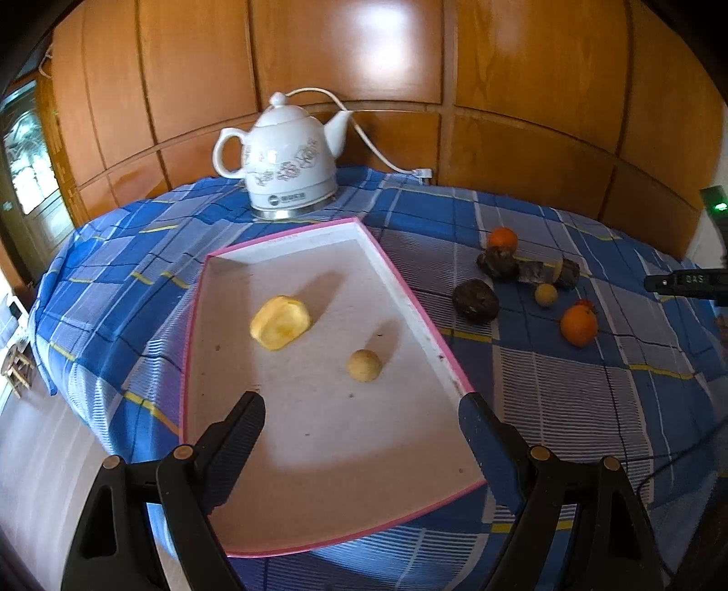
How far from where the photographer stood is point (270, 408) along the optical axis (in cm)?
18.9

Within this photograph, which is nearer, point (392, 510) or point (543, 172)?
point (392, 510)

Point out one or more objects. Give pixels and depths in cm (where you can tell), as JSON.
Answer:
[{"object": "small stool", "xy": [16, 368]}, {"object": "pink-rimmed white tray", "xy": [406, 294], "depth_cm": 22.7}, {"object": "white ceramic kettle", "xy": [285, 174], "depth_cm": 35.1}, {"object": "small round yellow fruit", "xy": [364, 364], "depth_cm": 19.0}]

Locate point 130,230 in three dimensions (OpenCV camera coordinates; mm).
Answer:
(-555, -208, 475)

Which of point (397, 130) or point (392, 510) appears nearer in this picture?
point (392, 510)

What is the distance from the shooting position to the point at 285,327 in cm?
22.3

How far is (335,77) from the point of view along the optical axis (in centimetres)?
38.3

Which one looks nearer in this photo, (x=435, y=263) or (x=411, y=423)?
(x=411, y=423)

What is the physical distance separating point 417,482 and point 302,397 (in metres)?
0.100

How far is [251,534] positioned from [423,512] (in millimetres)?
106

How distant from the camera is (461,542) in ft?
0.401

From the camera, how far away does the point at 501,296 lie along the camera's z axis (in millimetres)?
272

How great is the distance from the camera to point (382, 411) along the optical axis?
0.186 metres

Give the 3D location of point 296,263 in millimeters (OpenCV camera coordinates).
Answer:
(-74, -61, 308)

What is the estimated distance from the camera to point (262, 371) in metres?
0.211

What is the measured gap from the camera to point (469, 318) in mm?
240

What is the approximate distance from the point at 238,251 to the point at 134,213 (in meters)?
0.565

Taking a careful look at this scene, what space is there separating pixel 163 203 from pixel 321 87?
0.491 m
